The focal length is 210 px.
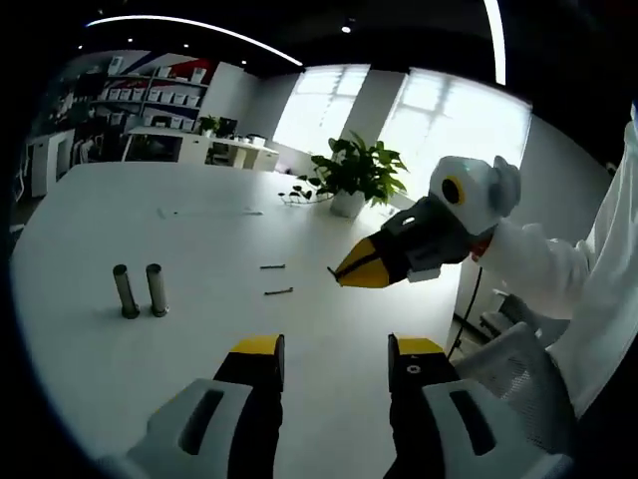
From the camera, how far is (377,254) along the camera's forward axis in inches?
7.86

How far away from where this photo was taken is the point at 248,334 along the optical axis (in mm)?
229

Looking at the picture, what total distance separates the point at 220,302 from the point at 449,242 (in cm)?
28.6

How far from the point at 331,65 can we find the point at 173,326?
4.359 m

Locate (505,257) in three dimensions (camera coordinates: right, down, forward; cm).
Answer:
(19.2, 1.5, 17.6)

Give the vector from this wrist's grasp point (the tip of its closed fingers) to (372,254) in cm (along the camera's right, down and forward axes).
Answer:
(3.5, -4.8, 8.5)

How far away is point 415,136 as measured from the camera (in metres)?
2.247

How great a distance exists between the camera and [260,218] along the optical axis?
555mm

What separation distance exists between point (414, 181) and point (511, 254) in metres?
2.431

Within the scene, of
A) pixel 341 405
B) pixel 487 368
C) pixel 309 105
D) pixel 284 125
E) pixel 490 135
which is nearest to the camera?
pixel 341 405

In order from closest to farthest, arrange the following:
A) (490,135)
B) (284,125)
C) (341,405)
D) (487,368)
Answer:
1. (341,405)
2. (487,368)
3. (490,135)
4. (284,125)

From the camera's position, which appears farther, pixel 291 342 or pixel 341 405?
pixel 291 342

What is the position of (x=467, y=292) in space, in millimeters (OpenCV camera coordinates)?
(1513, 548, 1992)

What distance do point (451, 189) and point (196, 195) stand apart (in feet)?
2.072

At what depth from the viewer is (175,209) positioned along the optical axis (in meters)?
0.408

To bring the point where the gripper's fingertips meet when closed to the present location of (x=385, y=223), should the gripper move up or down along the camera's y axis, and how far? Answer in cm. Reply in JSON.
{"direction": "up", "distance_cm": 8.1}

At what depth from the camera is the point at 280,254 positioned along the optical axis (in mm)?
428

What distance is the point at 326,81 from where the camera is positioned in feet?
9.994

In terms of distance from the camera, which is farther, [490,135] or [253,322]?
[490,135]

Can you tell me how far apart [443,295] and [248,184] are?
0.829 metres

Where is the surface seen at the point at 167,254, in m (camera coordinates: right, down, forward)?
(-0.274, 0.018, 0.274)

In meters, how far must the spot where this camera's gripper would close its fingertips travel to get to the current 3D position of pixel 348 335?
0.198

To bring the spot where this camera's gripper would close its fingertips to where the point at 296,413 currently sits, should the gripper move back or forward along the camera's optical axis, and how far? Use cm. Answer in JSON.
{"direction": "forward", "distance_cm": 4.6}

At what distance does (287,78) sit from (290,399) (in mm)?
5266

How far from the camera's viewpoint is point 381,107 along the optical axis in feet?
7.857

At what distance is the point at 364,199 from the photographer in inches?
31.22

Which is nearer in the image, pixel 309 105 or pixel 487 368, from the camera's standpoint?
pixel 487 368
